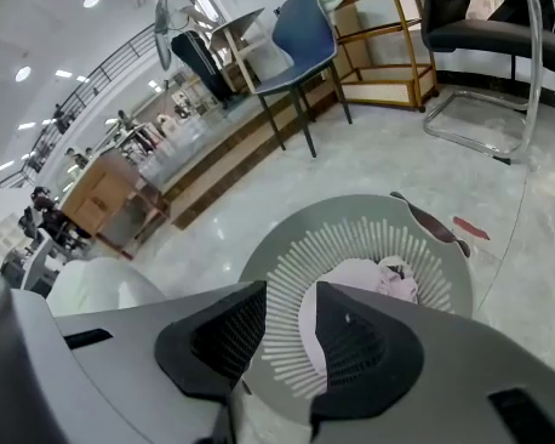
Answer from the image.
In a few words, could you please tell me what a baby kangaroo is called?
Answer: A joey
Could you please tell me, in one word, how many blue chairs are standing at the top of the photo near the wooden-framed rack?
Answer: One
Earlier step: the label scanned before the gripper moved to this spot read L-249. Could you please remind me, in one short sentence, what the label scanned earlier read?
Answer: The label scanned earlier read L-249.
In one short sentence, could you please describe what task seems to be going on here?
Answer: The gripper seems to be placing something into, or picking something out of, a round slotted basket on the floor.
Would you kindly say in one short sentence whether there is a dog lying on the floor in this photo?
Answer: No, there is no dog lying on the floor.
Report the depth value at the basket located at (379, 217). In mm, please.
Answer: approx. 299 mm
Are the camera and the surface at (171, 266) more than 2000 mm apart? Return a boolean.
Answer: false
Say the depth of the pink clothes located at (372, 277). In mm, please.
Answer: approx. 377 mm
